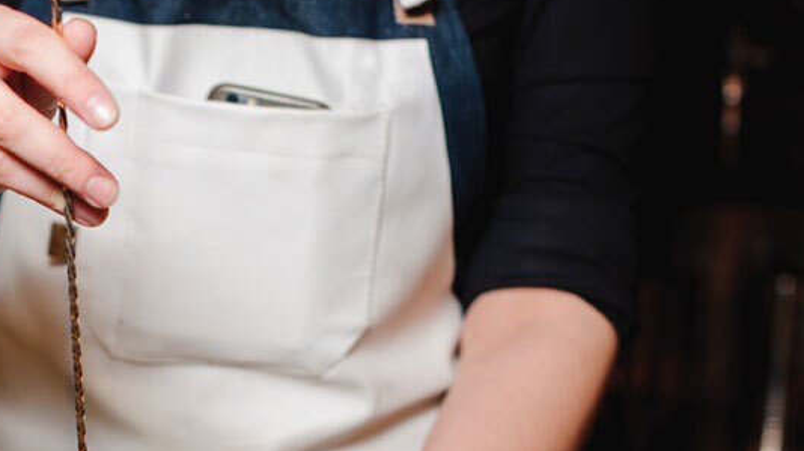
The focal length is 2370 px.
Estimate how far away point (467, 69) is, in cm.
132.9
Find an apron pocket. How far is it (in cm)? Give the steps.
Position in the image: (246, 233)
Edges: (128, 360), (363, 113)
Apparent span = sqrt((363 - 128)**2 + (360 - 113)**2) = 341 px
Actual span ~ 19.1 cm
Distance = focal length * actual span / apparent span = 2370 * 19.1 / 341 = 132.7 cm
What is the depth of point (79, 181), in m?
0.986
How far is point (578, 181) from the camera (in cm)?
131.1
